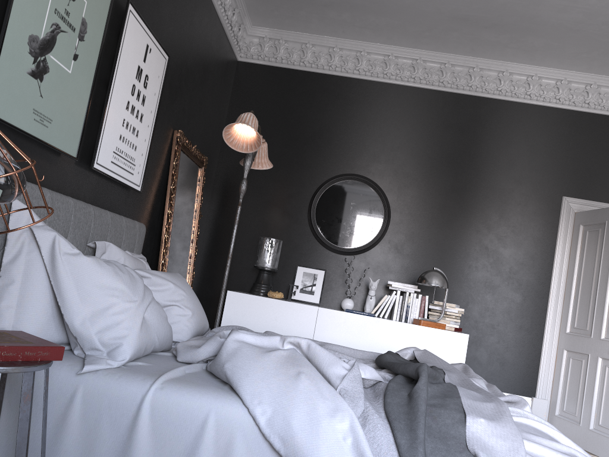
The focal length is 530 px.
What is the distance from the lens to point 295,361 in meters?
2.25

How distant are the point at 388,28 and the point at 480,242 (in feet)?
8.24

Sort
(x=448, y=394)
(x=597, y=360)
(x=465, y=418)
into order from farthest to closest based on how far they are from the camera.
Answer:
(x=597, y=360) > (x=448, y=394) > (x=465, y=418)

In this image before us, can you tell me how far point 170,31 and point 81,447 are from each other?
318cm

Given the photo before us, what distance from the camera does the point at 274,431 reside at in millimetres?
1944

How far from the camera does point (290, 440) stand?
1.91 meters

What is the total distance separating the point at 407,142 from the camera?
5.97m

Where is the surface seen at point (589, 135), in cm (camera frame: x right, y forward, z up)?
(317, 586, 114)

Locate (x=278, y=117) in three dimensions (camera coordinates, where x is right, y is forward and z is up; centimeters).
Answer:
(-31, 610, 140)

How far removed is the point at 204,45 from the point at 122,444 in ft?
12.9

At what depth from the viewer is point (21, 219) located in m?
2.26

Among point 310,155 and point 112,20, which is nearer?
point 112,20

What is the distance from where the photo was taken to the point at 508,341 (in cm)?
568

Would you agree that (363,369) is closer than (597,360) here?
Yes

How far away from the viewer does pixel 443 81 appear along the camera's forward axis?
5987 millimetres

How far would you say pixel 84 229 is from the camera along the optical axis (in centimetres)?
294

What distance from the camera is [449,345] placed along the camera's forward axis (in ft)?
16.7

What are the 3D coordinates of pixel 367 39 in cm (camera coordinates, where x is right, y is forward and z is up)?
(71, 593, 224)

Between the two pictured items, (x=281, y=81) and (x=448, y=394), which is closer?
(x=448, y=394)

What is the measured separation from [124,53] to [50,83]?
0.82 metres

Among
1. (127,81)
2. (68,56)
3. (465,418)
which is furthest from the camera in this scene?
(127,81)

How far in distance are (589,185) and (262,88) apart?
3.82 meters

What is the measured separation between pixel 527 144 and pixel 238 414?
5054mm
